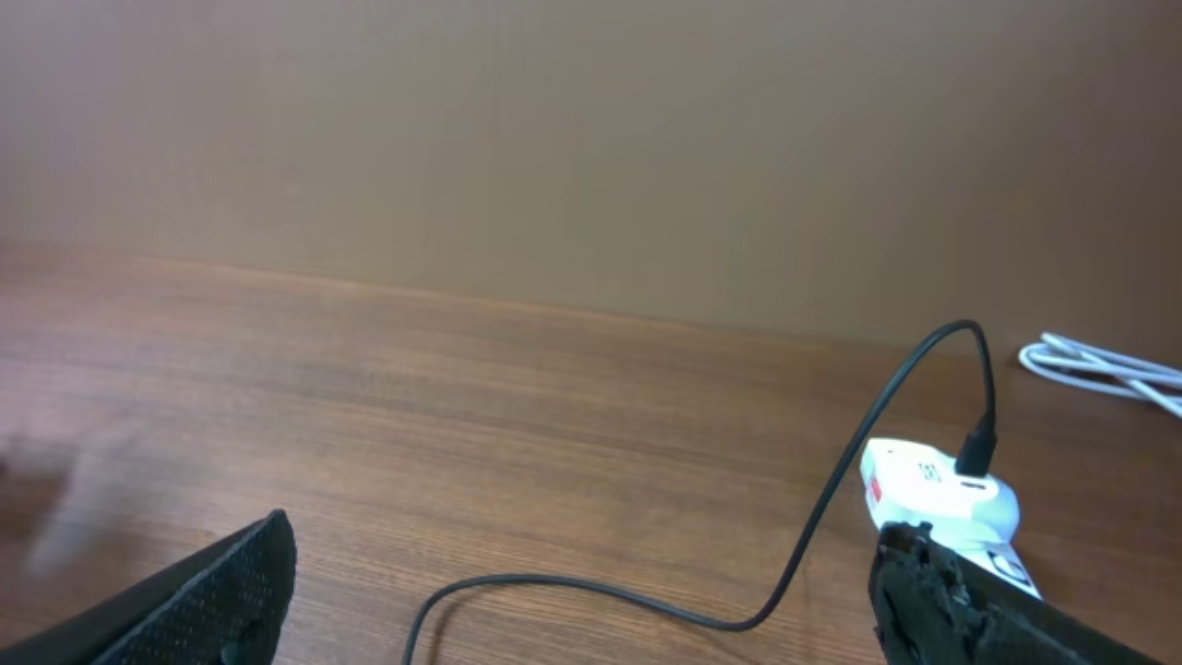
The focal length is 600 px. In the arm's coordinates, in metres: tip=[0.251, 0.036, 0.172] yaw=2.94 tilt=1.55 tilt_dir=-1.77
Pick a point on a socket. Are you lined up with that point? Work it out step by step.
Socket: pixel (933, 484)
Where the gripper would land, going straight down: below the picture
Gap right in the picture ~ 0.191 m
Gap up in the picture ~ 0.180 m
Picture right, in the arm's axes = (cos(yaw), sin(yaw)) = (cos(2.94), sin(2.94)) = (-0.980, 0.200)
Picture up, in the arm's axes = (-sin(yaw), cos(yaw)) = (-0.200, -0.980)
Move = gap right * picture right + gap up * picture up = 0.191 * (-0.980, 0.200) + 0.180 * (-0.200, -0.980) = (-0.223, -0.138) m
Target = tip + move = (0.251, 0.036) + (-0.223, -0.138) = (0.028, -0.102) m
Distance to move = sqrt((-0.223)**2 + (-0.138)**2) = 0.262 m
Lined up (within 0.02 m)? 0.262 >= 0.02, so no
